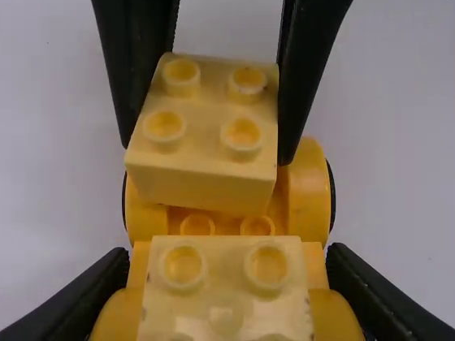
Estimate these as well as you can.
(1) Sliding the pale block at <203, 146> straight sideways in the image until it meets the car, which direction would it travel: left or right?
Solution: Right
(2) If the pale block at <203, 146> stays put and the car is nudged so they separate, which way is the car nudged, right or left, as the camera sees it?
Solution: Right
